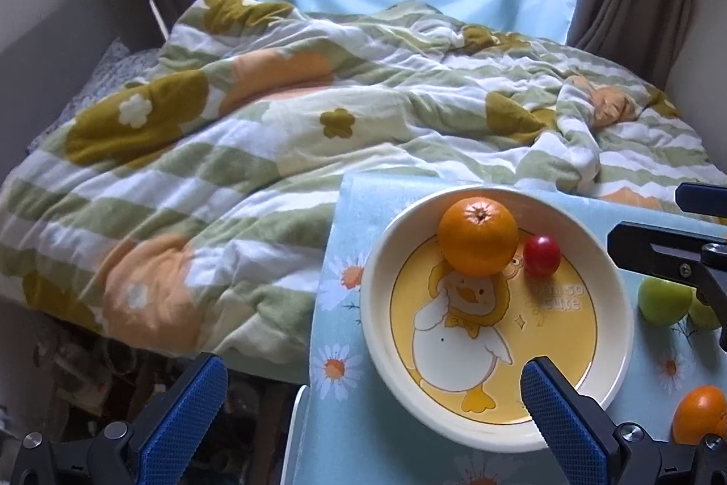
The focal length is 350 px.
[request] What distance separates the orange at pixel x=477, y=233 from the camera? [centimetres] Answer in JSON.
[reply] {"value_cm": 22.4}
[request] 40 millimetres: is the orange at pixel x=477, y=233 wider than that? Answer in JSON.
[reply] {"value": true}
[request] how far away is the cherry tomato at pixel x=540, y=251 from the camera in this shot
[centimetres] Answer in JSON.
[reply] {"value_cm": 24.2}
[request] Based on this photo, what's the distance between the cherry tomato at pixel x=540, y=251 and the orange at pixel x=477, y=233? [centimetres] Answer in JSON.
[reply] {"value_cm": 6.0}
